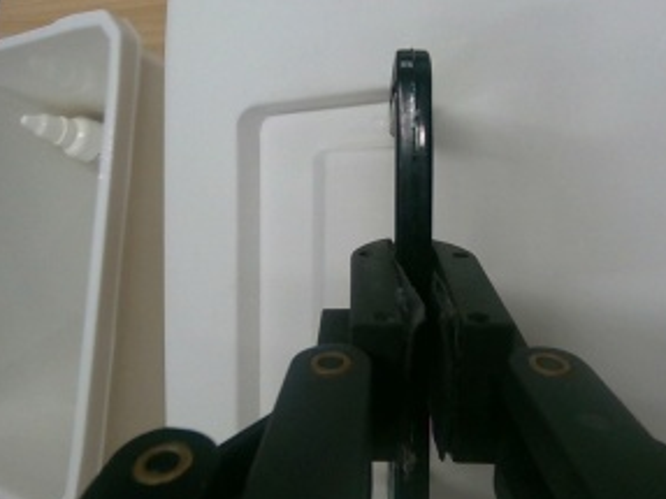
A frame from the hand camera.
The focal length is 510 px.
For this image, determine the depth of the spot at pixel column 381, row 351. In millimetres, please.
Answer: Around 78 millimeters.
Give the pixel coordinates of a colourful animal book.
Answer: I don't see the colourful animal book anywhere in the frame.
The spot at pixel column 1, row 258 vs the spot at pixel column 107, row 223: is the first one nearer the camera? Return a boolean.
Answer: false
